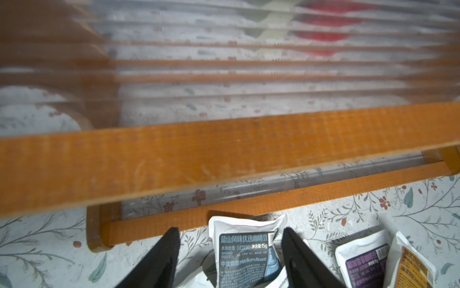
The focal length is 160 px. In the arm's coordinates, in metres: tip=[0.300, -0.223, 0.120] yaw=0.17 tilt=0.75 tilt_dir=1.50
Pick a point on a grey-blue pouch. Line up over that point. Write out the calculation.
Grey-blue pouch: at (245, 252)
Spot straight below the gripper: (212, 213)
Error right in the picture: about 0.035 m
Error up in the picture: about -0.037 m
Picture right, in the arm's axes = (cos(yaw), sin(yaw)) = (cos(0.17), sin(0.17)) = (0.986, 0.169)
Picture up, in the arm's axes = (-sin(yaw), cos(yaw)) = (-0.169, 0.986)
Move = error right * picture right + error up * picture up = 0.035 * (0.986, 0.169) + (-0.037) * (-0.169, 0.986) = (0.041, -0.031) m
Target = tip + move = (0.300, -0.223) + (0.041, -0.031) = (0.341, -0.254) m
Distance to move = sqrt(0.041^2 + (-0.031)^2) = 0.051 m
Lined up to begin with (within 0.02 m)? 0.051 >= 0.02, so no
